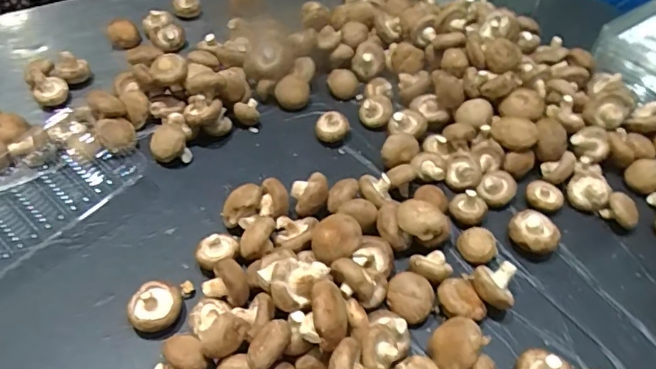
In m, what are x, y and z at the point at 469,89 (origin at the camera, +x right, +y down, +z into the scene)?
(0.178, -0.120, 0.628)

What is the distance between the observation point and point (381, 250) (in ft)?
1.612

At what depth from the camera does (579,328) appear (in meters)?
0.480

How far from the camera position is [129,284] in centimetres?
47.8

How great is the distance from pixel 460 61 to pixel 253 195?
0.322m

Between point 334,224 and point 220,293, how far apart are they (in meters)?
0.122

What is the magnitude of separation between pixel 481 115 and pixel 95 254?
46.7 cm

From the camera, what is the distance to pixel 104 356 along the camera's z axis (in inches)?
16.96

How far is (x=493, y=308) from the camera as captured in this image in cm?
47.6

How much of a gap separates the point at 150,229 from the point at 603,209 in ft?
1.641

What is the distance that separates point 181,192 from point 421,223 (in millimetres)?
265

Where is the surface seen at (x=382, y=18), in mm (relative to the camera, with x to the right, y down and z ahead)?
(79, -241, 724)

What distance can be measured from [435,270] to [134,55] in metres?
0.506

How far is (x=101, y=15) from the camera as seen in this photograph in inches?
33.64

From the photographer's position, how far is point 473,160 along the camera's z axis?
0.572 m

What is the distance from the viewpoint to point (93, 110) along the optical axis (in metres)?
0.572

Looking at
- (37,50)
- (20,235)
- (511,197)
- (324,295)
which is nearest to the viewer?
(324,295)

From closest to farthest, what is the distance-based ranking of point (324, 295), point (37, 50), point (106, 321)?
point (324, 295)
point (106, 321)
point (37, 50)

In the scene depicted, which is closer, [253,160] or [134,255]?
[134,255]

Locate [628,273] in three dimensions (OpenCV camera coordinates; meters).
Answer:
(0.315, 0.094, 0.523)

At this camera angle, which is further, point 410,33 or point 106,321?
point 410,33

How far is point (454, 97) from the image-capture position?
2.085ft

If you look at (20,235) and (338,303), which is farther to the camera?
(20,235)
